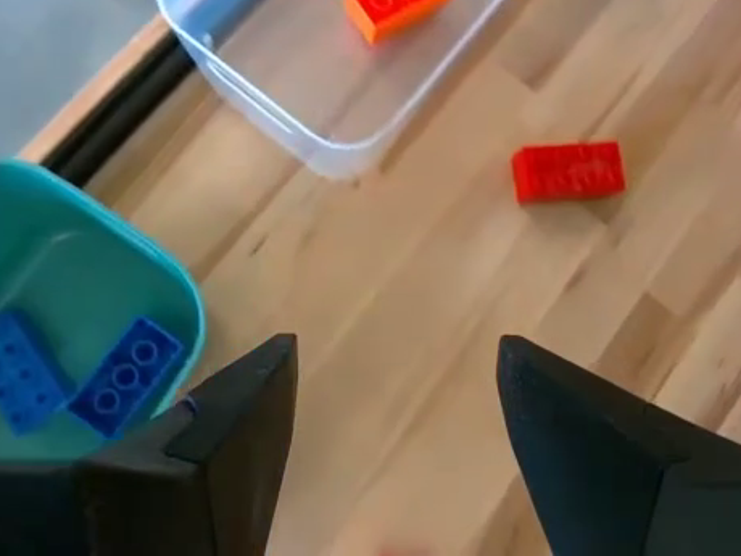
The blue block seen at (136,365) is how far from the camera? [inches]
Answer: 11.4 inches.
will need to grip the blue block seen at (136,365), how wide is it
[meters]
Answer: 0.034 meters.
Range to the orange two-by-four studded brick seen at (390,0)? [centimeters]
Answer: 33.0 centimeters.
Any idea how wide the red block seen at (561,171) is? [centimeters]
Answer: 3.3 centimeters.
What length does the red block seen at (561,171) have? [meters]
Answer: 0.068 meters.
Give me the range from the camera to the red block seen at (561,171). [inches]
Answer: 12.9 inches.
